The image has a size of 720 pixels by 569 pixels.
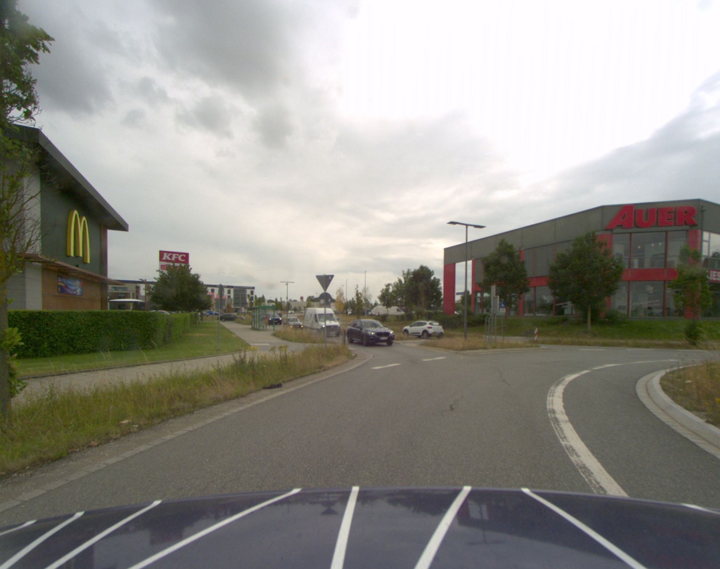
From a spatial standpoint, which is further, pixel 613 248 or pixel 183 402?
pixel 613 248

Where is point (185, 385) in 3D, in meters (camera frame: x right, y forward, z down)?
(-4.09, 7.45, 2.37)

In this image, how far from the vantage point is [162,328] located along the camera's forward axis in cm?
1550

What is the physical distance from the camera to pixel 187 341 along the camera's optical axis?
64.1 feet

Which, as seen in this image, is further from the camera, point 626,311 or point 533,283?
point 533,283

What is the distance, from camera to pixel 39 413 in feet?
15.7

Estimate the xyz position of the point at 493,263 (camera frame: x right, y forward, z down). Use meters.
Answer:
(13.69, 34.52, -1.93)

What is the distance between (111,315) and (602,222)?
3886 cm

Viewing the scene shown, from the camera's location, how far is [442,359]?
13.5 meters

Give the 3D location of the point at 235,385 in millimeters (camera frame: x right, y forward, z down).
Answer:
(-2893, 7422, 2366)

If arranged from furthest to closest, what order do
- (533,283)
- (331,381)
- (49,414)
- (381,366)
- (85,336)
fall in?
(533,283), (85,336), (381,366), (331,381), (49,414)

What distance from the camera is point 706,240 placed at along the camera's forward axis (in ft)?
101

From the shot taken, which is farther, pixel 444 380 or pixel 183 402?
pixel 444 380

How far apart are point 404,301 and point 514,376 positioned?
3956cm

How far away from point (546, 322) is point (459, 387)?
30542 millimetres

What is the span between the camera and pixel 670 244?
30.8 meters

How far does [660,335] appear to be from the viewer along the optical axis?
2455 cm

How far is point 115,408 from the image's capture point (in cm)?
502

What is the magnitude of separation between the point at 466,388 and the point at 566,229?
35.0 meters

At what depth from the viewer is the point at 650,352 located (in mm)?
16316

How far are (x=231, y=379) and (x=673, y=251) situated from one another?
41.0 m

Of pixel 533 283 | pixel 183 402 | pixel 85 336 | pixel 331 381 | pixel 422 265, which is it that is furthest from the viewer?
pixel 422 265

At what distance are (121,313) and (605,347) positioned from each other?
84.8 feet
